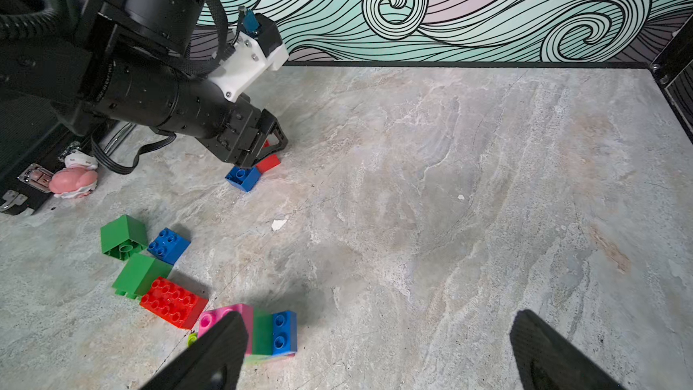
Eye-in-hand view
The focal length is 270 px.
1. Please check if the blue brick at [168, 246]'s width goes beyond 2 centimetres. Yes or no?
yes
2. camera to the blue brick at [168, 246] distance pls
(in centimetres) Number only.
34.2
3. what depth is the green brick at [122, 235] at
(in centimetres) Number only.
34.3
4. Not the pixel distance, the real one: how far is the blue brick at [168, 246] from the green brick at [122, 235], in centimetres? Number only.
6.0
